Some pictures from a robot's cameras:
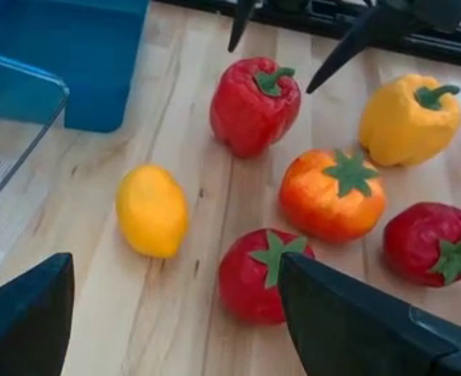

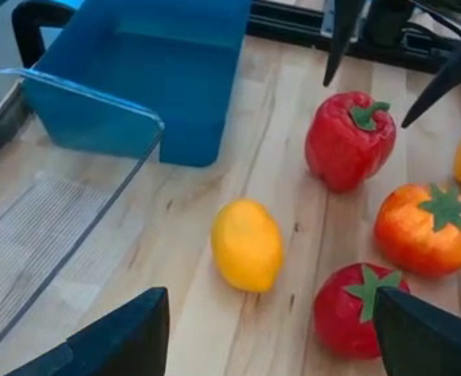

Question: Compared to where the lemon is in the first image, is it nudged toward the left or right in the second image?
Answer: right

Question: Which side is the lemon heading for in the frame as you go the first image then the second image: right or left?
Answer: right

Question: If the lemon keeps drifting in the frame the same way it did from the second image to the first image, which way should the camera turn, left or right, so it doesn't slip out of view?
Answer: left

